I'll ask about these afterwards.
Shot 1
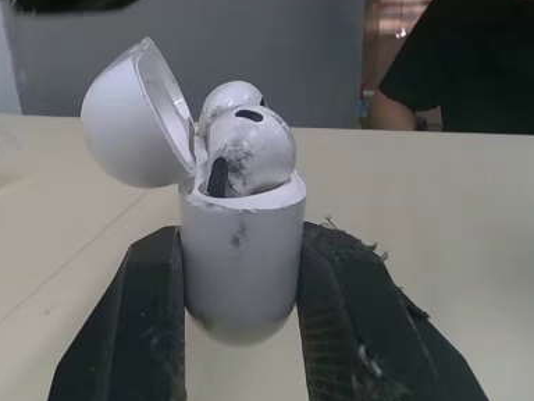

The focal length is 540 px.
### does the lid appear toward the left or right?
Left.

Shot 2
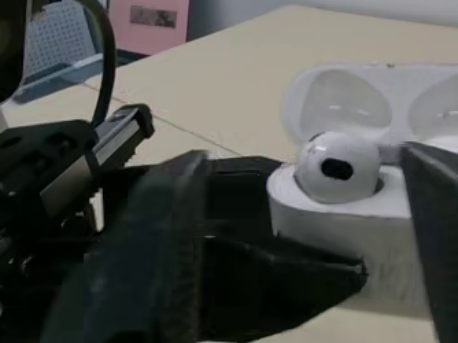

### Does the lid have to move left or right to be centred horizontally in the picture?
Left.

